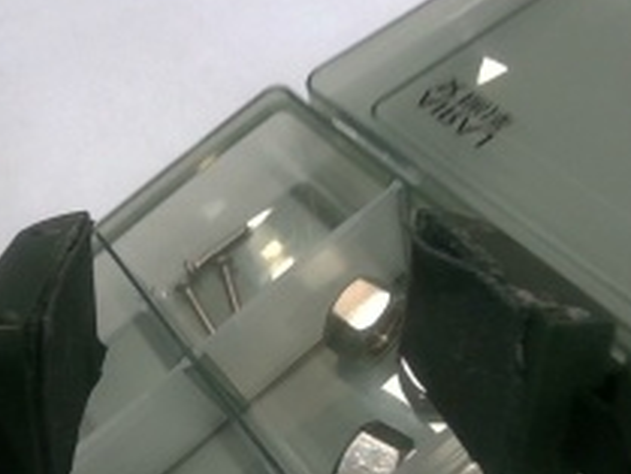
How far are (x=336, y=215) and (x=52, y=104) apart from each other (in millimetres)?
134

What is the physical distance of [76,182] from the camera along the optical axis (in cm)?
23.4

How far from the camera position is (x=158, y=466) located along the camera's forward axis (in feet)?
0.548

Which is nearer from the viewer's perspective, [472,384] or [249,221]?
[472,384]

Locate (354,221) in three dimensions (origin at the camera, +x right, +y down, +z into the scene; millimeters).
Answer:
(8, -3, 156)

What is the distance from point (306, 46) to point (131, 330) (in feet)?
0.400

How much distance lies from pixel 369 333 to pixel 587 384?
9.4 cm

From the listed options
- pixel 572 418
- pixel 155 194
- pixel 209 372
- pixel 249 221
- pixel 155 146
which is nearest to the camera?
pixel 572 418

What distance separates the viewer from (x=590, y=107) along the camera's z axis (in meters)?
0.210

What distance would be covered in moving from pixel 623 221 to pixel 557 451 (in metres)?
0.124

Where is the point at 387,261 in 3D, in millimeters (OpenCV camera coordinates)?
(18, 7, 179)

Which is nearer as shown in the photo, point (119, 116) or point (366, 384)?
point (366, 384)

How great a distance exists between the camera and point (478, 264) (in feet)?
0.292

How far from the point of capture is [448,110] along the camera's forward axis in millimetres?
200

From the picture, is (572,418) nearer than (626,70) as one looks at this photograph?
Yes

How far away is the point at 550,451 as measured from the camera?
0.080 meters

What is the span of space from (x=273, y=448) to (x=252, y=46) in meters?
0.152

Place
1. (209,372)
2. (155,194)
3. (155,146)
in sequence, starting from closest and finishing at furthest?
(209,372) → (155,194) → (155,146)

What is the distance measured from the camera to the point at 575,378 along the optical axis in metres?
0.078

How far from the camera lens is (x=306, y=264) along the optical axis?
0.504ft

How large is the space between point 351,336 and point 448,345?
0.254 feet

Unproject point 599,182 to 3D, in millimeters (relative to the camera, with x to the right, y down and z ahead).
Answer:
(76, -14, 197)

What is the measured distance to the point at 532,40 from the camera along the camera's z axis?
225 mm
